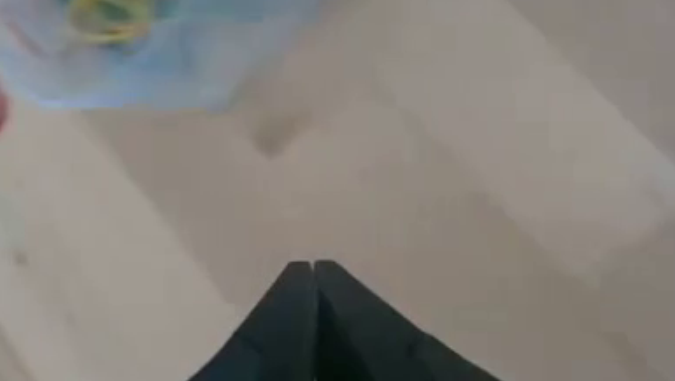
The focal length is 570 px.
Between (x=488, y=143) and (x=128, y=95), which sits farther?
(x=128, y=95)

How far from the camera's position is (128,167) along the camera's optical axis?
218mm

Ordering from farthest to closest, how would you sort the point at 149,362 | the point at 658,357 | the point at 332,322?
the point at 149,362 → the point at 658,357 → the point at 332,322

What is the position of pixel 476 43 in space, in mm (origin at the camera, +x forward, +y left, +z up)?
(197, -45, 49)

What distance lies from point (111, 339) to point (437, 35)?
16.8cm

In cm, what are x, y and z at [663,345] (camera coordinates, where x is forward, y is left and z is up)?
(18.6, -9.8, -4.7)

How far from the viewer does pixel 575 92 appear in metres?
0.191

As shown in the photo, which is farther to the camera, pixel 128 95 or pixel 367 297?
pixel 128 95

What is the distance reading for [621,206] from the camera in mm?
189

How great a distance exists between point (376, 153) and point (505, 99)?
0.045 metres

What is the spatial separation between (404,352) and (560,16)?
0.512 feet

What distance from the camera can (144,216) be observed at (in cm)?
21.7

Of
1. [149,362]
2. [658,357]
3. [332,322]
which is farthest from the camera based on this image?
[149,362]

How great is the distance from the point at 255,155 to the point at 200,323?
0.067 m

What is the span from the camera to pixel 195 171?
21.3cm

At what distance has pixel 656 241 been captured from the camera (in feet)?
0.612

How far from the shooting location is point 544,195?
0.192 m

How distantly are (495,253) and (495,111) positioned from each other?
46 millimetres

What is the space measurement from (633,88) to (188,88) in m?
0.150

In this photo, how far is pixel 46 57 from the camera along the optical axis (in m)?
0.226

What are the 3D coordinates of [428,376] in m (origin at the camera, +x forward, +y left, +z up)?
(0.065, -0.010, -0.021)

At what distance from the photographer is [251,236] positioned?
0.209 metres
